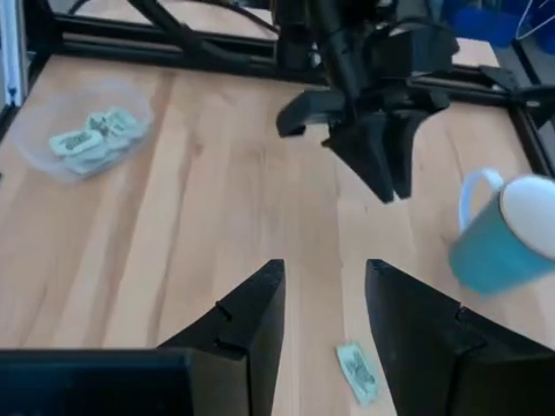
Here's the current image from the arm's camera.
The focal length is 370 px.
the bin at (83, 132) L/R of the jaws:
left
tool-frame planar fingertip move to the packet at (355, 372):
55 mm right / 224 mm down
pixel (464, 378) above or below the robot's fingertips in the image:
below
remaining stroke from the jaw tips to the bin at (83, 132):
356 mm
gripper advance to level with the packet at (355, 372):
192 mm
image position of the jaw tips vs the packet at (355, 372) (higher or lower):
higher
